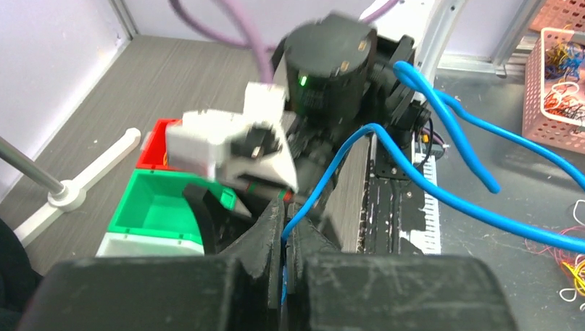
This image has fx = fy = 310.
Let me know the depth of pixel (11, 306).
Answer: Somewhere near 45.7 cm.
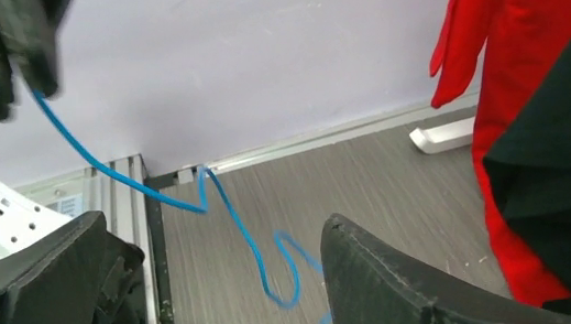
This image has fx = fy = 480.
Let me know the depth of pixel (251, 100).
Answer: Somewhere near 72.6 cm.
